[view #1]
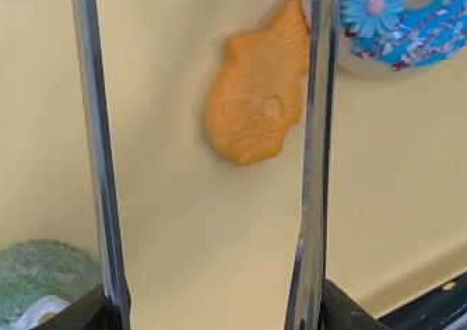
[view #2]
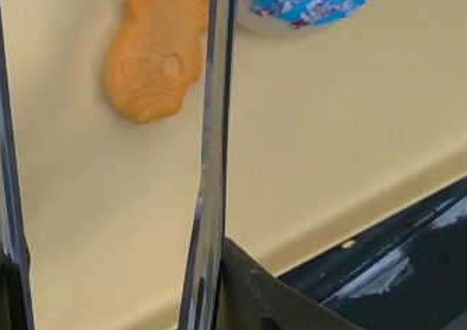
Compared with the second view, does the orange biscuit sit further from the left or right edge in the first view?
left
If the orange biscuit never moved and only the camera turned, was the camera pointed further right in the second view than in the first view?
yes
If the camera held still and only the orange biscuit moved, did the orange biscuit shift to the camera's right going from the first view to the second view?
no
